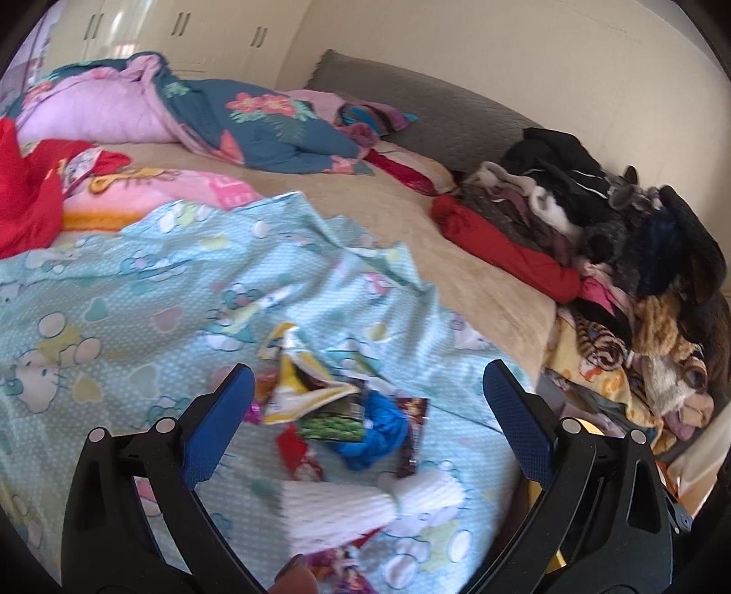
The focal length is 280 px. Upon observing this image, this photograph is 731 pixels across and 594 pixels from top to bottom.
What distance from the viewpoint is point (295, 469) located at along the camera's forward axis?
168mm

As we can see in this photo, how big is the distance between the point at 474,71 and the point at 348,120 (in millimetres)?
899

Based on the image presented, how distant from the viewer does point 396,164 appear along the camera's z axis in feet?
3.927

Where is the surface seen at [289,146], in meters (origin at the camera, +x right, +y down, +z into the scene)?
(-0.216, -0.413, 0.711)

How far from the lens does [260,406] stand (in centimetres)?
20.6

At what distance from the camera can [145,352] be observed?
0.192 m

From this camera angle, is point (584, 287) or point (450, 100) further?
point (450, 100)

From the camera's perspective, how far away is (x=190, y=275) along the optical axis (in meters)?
0.276

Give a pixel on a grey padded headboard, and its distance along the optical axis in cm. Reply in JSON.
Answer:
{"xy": [434, 114], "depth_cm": 131.7}

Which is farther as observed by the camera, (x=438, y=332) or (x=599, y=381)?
(x=599, y=381)

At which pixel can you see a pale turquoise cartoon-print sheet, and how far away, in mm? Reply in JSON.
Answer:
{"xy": [136, 283], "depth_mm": 232}

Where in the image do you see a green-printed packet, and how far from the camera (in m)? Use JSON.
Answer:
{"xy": [331, 427], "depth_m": 0.180}

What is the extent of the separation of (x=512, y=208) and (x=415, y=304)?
24.38 inches

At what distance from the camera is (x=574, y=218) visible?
0.735 metres

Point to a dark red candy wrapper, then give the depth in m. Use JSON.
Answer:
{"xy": [411, 433], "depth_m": 0.224}

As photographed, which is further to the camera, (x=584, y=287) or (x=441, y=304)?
(x=584, y=287)

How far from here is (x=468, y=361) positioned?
332 mm

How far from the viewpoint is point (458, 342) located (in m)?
0.364

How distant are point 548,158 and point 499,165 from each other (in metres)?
0.252

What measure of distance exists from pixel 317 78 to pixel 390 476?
231.0cm

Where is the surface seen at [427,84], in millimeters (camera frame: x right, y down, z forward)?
(375, -1238, 1322)
